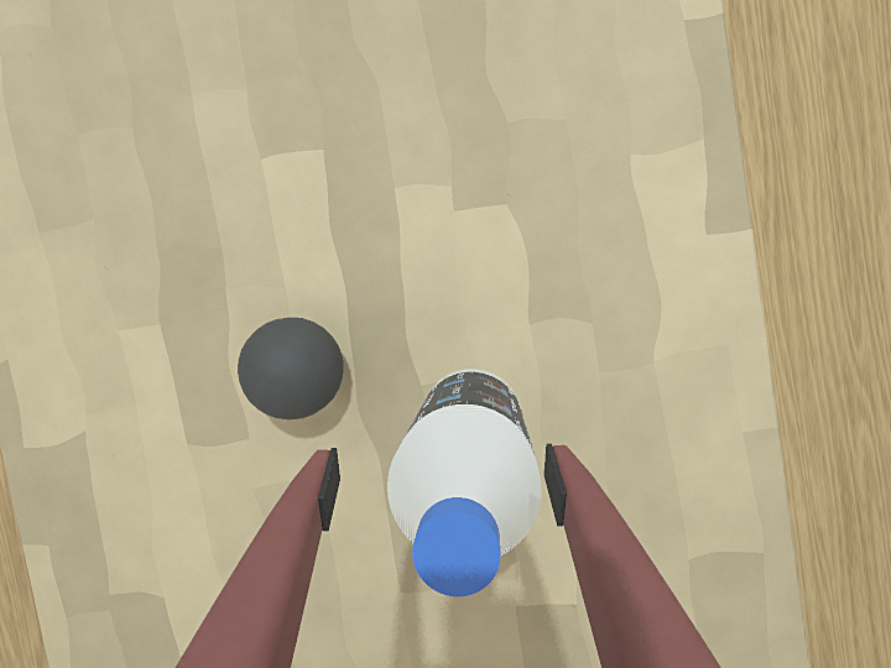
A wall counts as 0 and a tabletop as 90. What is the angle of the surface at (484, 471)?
28°
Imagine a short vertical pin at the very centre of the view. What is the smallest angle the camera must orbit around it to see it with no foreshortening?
84°
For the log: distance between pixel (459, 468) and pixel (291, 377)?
15.3cm
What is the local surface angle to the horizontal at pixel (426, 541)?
0°
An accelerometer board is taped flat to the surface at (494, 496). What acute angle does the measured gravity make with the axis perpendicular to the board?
62°
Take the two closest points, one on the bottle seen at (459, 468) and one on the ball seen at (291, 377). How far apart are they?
5.5cm
